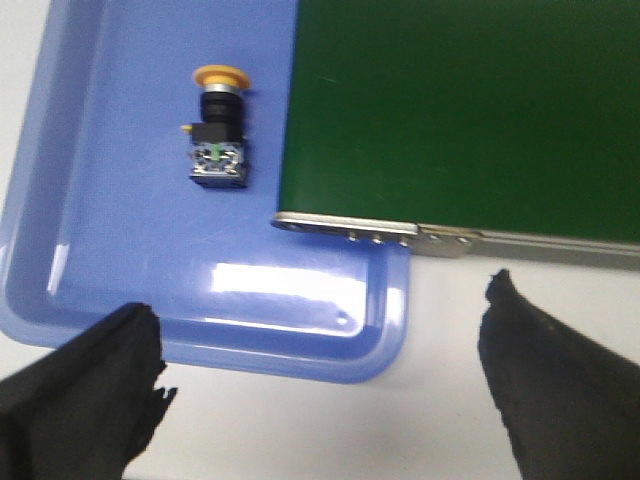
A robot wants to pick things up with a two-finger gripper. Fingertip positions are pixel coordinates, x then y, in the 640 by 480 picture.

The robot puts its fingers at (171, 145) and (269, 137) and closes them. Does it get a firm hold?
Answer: Yes

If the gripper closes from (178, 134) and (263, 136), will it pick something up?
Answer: Yes

